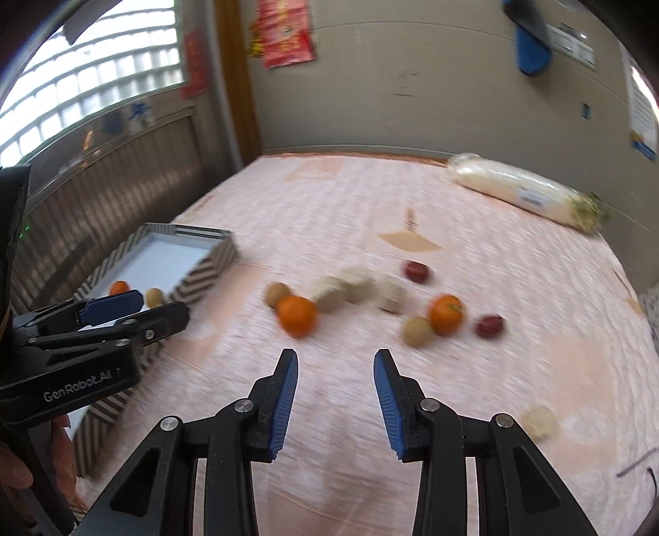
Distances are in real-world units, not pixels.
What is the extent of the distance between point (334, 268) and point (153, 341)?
193 millimetres

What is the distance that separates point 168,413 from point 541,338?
1.116ft

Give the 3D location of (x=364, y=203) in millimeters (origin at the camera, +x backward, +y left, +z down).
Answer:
(-365, -51, -135)

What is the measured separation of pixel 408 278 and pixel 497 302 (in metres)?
0.096

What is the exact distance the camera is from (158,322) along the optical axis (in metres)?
0.116

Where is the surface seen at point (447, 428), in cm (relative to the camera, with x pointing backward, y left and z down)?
(-6.3, -3.5, 4.1)

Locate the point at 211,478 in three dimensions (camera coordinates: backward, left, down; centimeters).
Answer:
(-4.5, 2.9, 4.6)

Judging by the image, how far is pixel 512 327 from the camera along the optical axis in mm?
192

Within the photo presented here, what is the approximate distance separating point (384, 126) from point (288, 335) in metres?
0.661

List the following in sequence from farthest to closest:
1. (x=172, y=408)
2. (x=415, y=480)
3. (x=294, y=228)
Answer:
(x=294, y=228), (x=172, y=408), (x=415, y=480)

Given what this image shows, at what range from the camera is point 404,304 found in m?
0.225

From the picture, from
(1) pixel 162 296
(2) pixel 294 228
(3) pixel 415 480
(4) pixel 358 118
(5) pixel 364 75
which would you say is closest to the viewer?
(3) pixel 415 480

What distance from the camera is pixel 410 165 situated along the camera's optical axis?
47.7 cm

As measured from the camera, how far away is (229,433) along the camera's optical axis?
6.2 cm

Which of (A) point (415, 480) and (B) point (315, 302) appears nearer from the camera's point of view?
(A) point (415, 480)

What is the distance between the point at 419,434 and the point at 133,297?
0.206 m

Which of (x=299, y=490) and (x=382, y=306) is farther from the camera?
(x=382, y=306)

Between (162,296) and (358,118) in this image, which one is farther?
(358,118)

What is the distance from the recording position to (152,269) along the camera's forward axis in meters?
0.303

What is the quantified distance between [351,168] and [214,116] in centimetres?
47.9

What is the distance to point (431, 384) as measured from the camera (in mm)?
169

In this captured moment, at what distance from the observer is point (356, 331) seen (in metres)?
0.210

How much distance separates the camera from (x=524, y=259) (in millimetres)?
253
